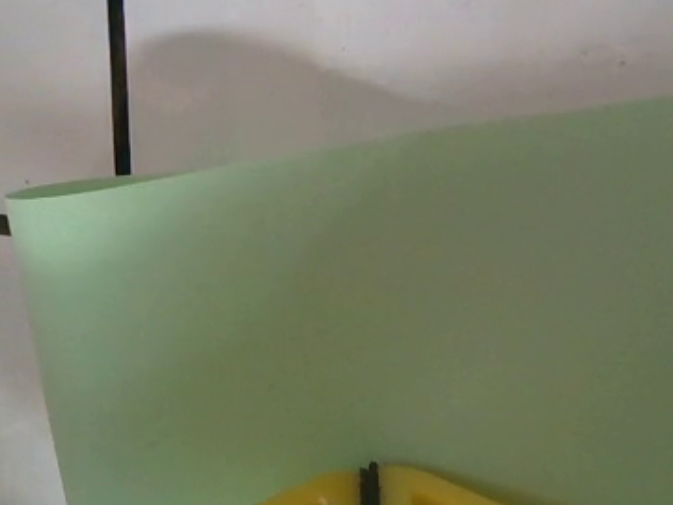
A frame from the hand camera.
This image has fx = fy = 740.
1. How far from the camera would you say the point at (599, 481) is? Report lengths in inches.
3 in.
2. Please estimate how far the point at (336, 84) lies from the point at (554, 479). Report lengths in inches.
2 in.
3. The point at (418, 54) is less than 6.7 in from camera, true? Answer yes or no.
Yes.
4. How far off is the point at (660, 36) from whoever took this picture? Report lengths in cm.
7 cm.
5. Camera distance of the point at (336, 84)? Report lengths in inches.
4 in.
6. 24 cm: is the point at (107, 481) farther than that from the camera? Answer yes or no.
No.
